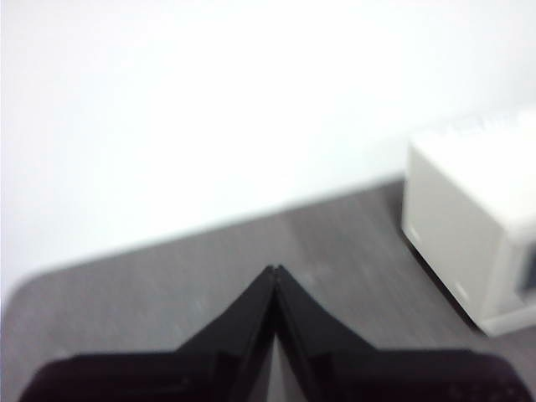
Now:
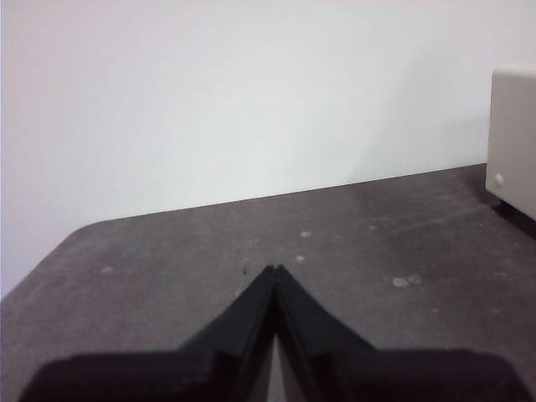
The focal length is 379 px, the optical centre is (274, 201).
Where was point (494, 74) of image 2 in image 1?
[410, 147]
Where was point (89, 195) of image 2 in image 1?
[20, 255]
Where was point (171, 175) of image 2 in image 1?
[106, 225]
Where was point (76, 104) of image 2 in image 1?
out of view
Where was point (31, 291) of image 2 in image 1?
out of view
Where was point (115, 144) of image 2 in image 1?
[40, 206]
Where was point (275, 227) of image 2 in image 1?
[222, 280]
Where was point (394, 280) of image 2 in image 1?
hidden
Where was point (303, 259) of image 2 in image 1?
hidden
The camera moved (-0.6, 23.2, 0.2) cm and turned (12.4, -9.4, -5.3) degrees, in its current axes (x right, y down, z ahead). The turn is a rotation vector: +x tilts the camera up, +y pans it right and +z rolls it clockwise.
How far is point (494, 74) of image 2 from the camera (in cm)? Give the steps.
In image 1: (410, 147)
Lens distortion: small
Without the rotation = (410, 147) rotated by (-12.4, 9.4, 5.3) degrees = (486, 245)
Parallax in y = 245 - 74 = 171 px
Pixels from centre = 245 - 201 = 44 px
Depth = (focal length · move down - pixels from centre · move ahead) / parallax = (379 · 23.2 - 44 · 0.2) / 171 = (8792.8 - 8.8) / 171 = 8784 / 171 = 51.4 cm
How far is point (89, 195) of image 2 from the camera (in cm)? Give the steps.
In image 1: (20, 255)
Lens distortion: small
Without the rotation = (20, 255) rotated by (-12.4, 9.4, 5.3) degrees = (85, 313)
Parallax in y = 313 - 195 = 118 px
Pixels from centre = 313 - 201 = 112 px
Depth = (focal length · move down - pixels from centre · move ahead) / parallax = (379 · 23.2 - 112 · 0.2) / 118 = (8792.8 - 22.4) / 118 = 8770.4 / 118 = 74.3 cm
